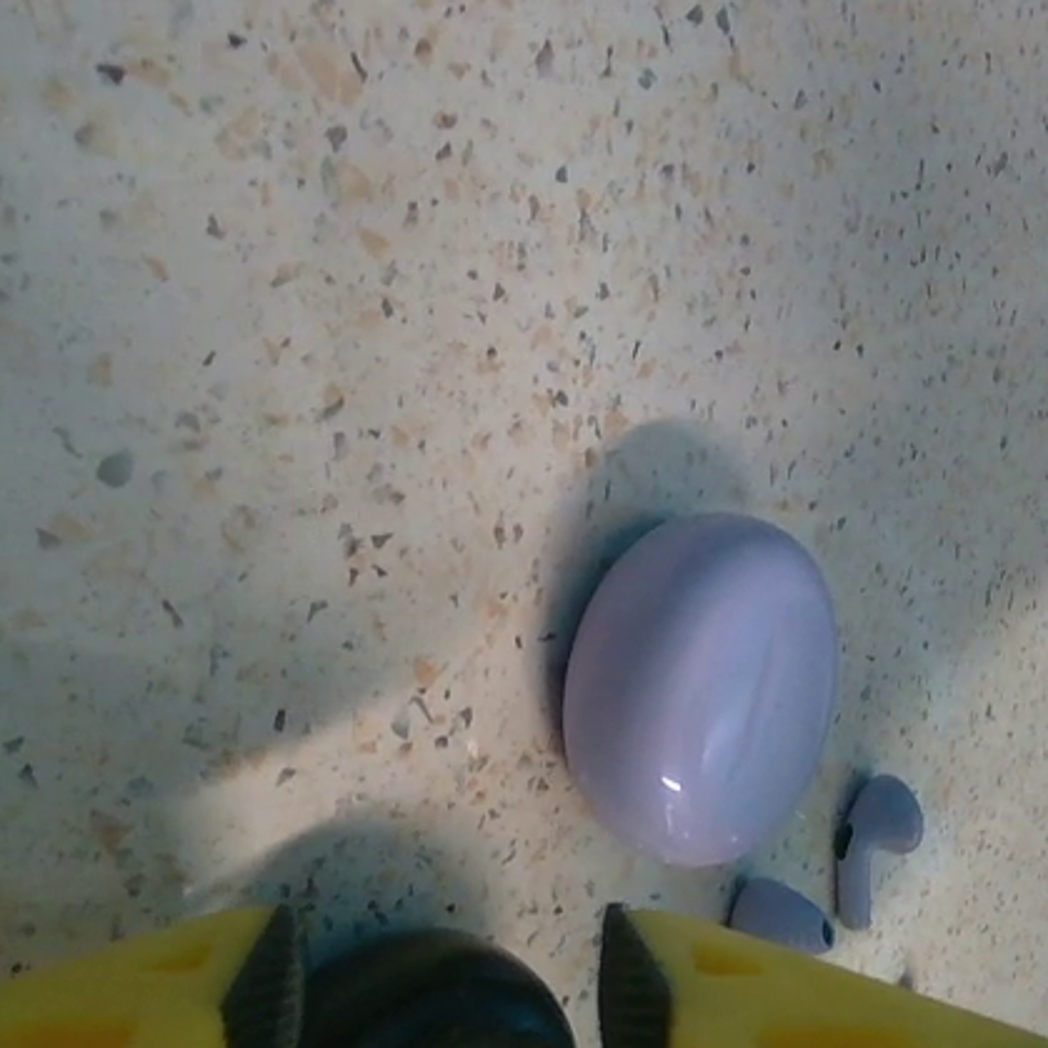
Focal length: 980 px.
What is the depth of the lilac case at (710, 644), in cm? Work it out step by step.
True size ≈ 4.6 cm
Edges: (658, 855), (743, 515)
Size in pixels = √((743 − 658)² + (855 − 515)²) = 350 px
Depth = focal length × true size / size in pixels = 980 × 4.6 / 350 = 12.9 cm
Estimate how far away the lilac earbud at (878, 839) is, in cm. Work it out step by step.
True size ≈ 3.1 cm
Edges: (848, 923), (899, 782)
Size in pixels = √((899 − 848)² + (923 − 782)²) = 150 px
Depth = focal length × true size / size in pixels = 980 × 3.1 / 150 = 20.3 cm
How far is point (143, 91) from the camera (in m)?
0.084
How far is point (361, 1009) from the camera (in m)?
0.096
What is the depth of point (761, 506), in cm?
16.0
